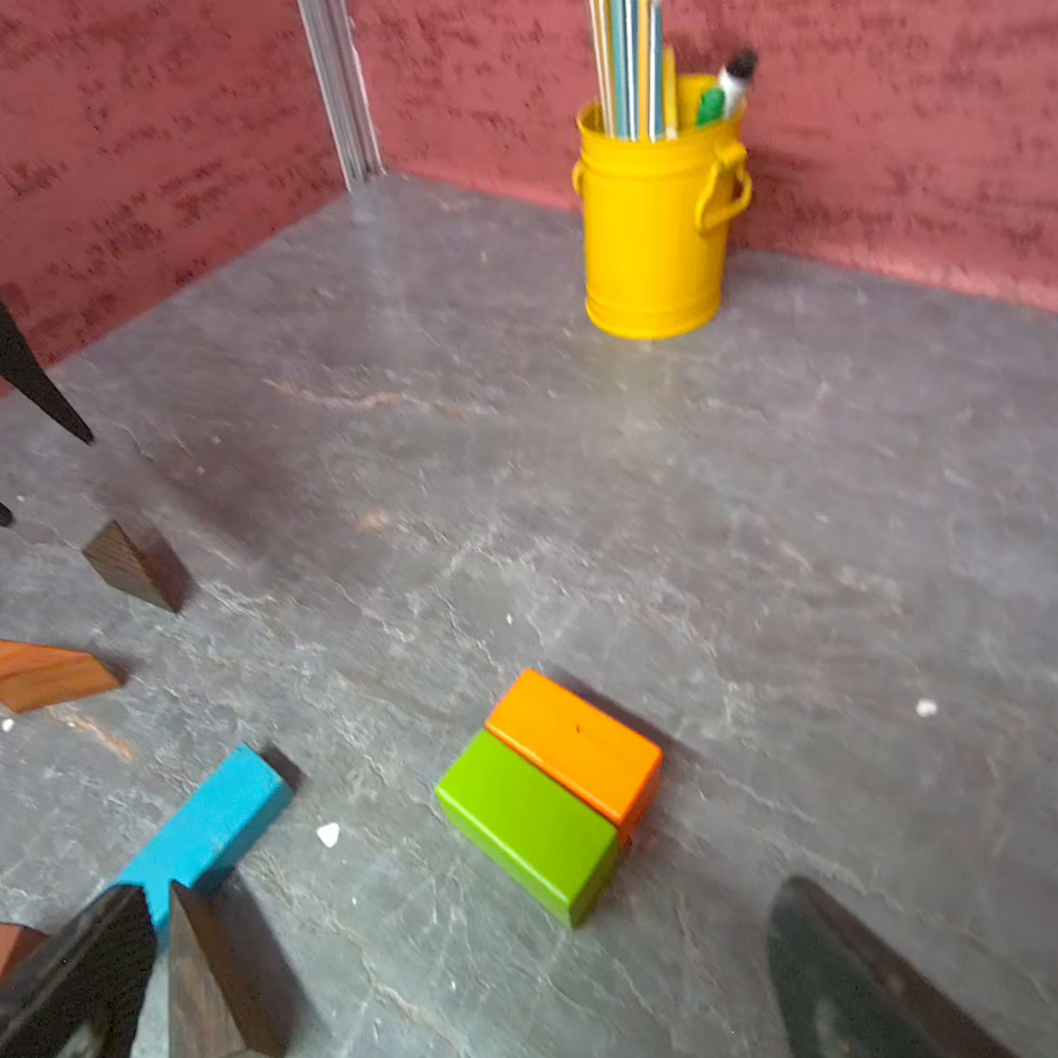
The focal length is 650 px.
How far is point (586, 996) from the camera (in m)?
0.214
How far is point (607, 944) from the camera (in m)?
0.222
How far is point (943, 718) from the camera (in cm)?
24.8
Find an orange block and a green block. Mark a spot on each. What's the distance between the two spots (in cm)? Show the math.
Orange block: at (596, 758), depth ≈ 23.3 cm
Green block: at (551, 842), depth ≈ 21.8 cm
Offset in the image plane ≈ 2.9 cm
Depth offset = 23.3 - 21.8 = 1.5 cm
Distance = √(offset in the image plane² + depth offset²) = √(2.9² + 1.5²) = 3.3 cm
